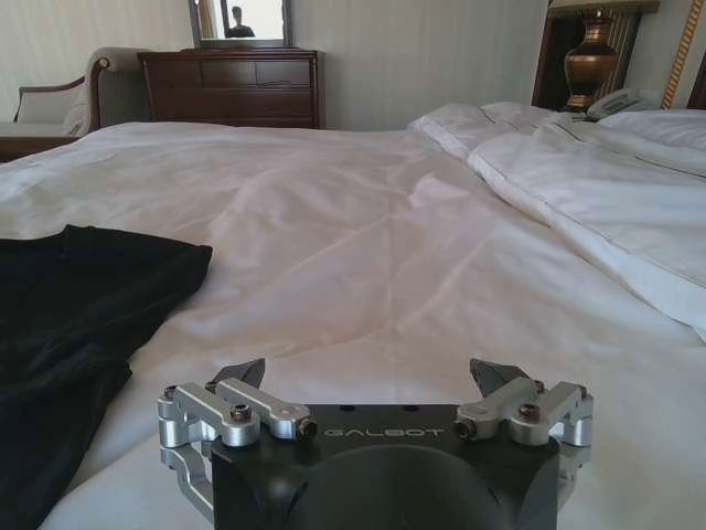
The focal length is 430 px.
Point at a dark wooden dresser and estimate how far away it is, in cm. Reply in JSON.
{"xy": [254, 87], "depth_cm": 279.7}
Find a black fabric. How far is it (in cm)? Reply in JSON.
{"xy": [89, 293], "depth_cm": 45.5}
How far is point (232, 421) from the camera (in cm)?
12.5
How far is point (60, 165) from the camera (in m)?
0.922
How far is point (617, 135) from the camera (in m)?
0.836
